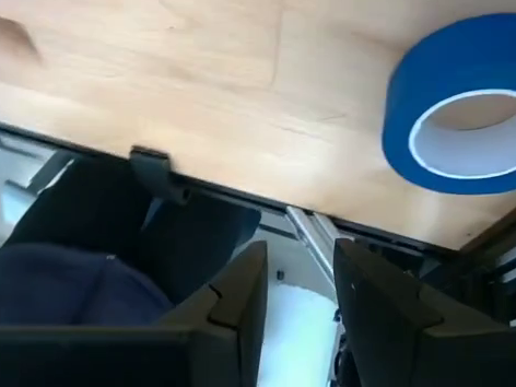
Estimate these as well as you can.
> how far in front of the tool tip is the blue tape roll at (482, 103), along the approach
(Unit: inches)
1.6
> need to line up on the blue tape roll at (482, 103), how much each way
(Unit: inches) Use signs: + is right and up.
2.8, 1.6
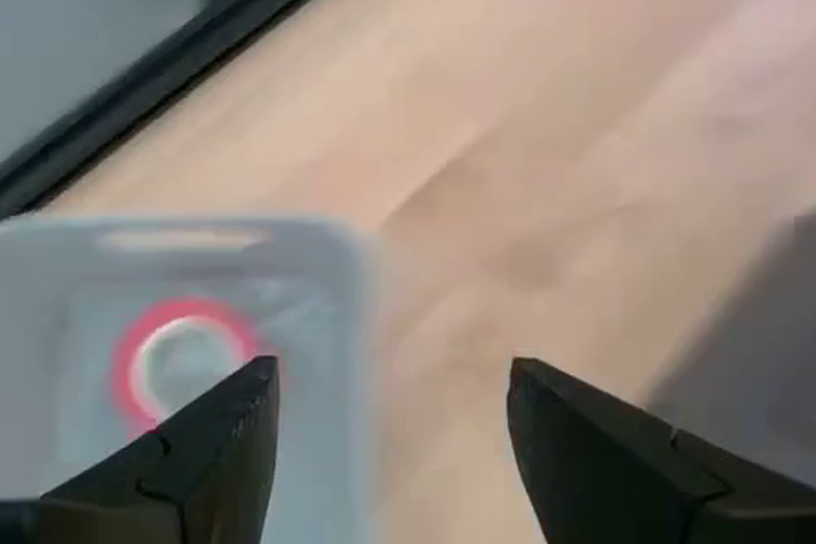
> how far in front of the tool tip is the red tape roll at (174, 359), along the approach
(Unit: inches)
4.9
